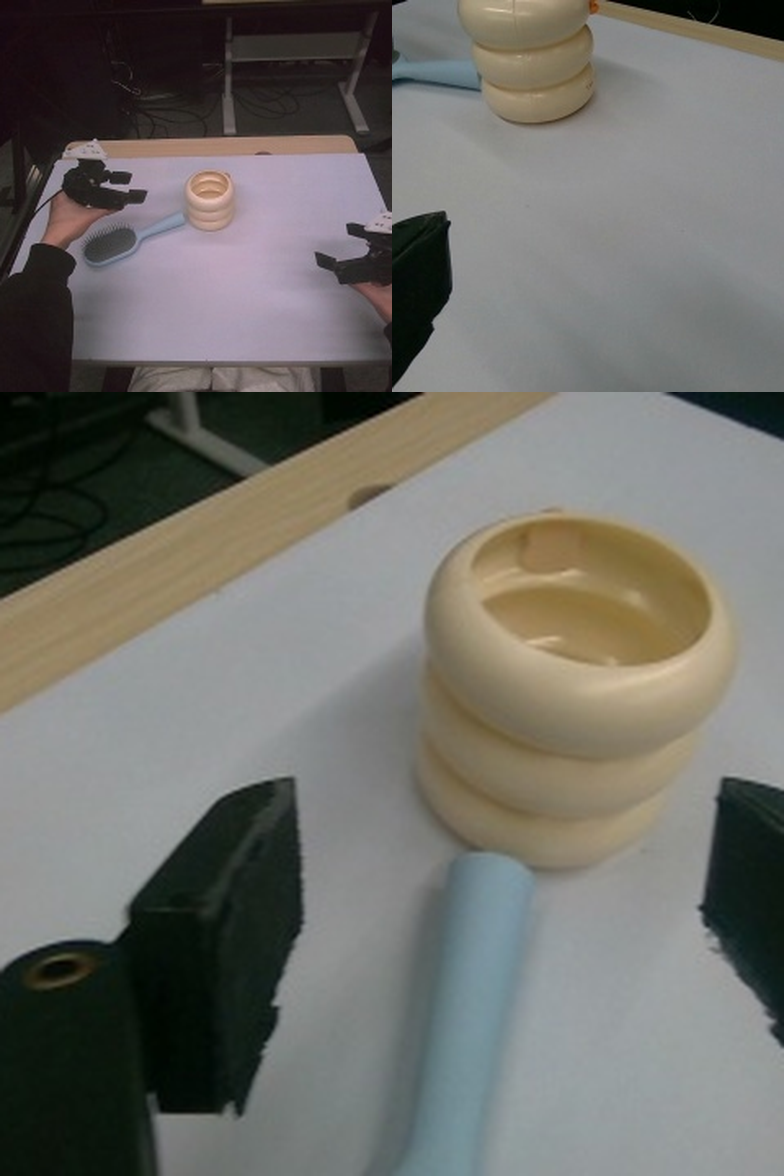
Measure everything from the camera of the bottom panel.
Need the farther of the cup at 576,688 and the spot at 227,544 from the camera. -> spot at 227,544
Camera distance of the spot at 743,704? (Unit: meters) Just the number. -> 0.333
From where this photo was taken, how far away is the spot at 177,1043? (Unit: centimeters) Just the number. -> 7.2
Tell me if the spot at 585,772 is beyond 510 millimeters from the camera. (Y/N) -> N
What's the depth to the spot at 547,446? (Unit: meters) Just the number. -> 0.474
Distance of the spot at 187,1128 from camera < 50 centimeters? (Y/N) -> Y
